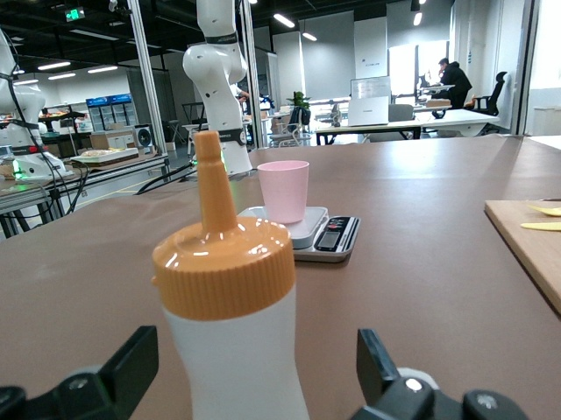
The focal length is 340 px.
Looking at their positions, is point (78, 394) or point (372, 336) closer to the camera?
point (78, 394)

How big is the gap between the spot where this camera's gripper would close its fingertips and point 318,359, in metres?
0.14

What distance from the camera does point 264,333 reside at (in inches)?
4.64

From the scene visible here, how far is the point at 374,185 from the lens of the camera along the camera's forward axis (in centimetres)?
82.9

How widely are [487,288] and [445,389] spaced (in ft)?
0.54

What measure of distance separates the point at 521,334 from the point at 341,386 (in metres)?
0.17

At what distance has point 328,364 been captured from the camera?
0.915ft

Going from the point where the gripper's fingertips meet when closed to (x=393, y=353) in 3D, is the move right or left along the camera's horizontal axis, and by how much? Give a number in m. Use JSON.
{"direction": "right", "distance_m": 0.104}

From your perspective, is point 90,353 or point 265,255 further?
point 90,353

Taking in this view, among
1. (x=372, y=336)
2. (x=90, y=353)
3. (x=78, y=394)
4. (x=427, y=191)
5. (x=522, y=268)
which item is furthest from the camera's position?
(x=427, y=191)

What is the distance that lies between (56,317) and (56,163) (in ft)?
4.42

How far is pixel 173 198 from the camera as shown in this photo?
0.88 meters

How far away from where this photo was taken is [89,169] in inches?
65.17

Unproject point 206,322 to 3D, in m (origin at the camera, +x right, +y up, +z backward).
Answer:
(-0.025, -0.037, -0.112)

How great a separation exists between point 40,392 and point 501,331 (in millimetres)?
396

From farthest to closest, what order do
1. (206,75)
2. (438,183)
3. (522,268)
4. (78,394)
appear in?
(206,75) > (438,183) > (522,268) > (78,394)

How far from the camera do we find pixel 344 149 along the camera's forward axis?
4.859 ft

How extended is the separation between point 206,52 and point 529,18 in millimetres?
1280

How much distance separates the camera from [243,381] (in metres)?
0.12

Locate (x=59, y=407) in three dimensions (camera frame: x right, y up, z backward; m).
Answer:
(-0.064, -0.056, -0.096)

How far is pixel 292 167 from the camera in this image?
20.75 inches

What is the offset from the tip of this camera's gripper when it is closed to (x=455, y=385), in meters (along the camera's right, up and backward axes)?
(0.138, -0.069, -0.083)

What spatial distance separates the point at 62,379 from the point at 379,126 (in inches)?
103.63

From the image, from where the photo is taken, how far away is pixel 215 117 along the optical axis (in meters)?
1.06

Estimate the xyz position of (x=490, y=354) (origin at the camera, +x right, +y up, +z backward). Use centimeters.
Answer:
(16.9, -11.7, -27.3)

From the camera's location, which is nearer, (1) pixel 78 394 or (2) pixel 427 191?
(1) pixel 78 394

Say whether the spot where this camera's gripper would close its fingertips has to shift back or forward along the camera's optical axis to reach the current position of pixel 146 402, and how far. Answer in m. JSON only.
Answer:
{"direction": "forward", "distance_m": 0.094}
